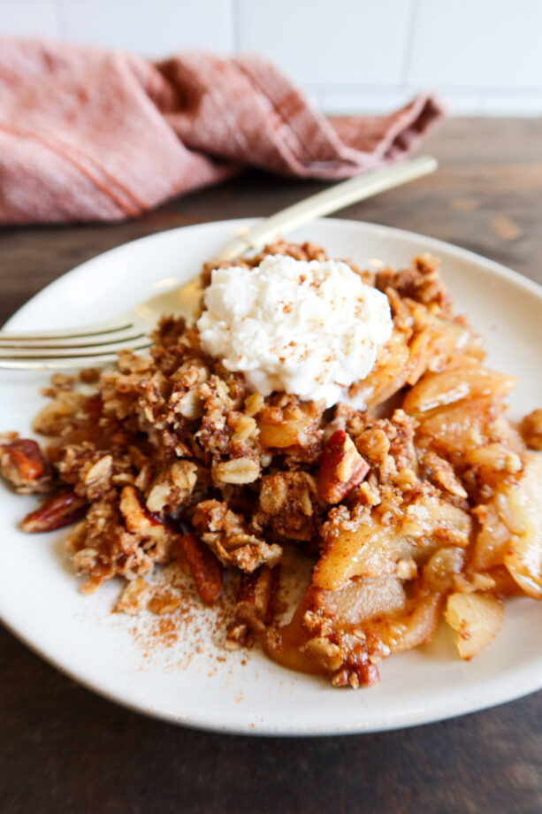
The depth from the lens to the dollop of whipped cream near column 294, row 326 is 20.1 centimeters.
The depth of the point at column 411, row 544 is 18.5 centimeters.
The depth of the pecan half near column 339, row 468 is 18.6 centimeters.
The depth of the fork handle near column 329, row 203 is 30.4 centimeters.
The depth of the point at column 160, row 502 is 19.6 centimeters.
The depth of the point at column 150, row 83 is 35.0 centimeters.
